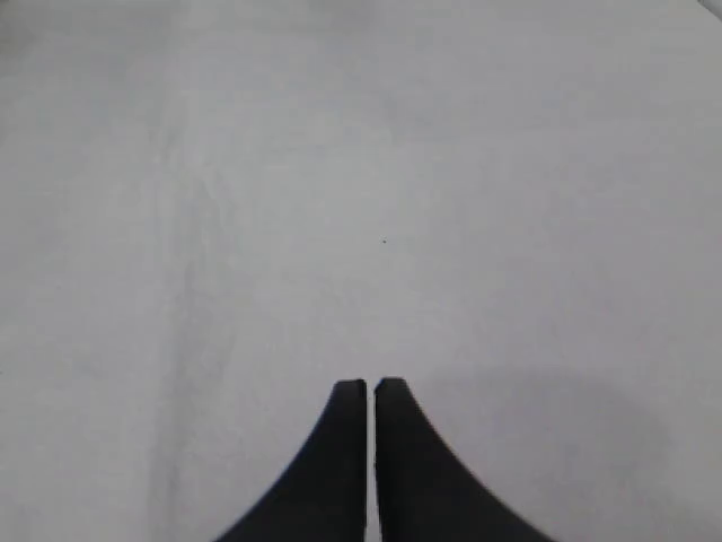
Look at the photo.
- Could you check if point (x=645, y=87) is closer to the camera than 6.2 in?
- No
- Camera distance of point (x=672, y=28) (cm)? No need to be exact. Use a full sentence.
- Point (x=672, y=28) has a depth from the camera of 40 cm.
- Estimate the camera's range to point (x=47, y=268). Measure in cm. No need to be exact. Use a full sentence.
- Looking through the camera, point (x=47, y=268) is about 26 cm away.
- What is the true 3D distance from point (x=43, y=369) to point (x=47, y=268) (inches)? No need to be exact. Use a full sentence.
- From point (x=43, y=369) to point (x=47, y=268) it is 2 in.
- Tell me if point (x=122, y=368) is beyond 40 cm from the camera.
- No
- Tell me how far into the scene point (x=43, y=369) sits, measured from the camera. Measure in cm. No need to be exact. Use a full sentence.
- Point (x=43, y=369) is at a depth of 23 cm.
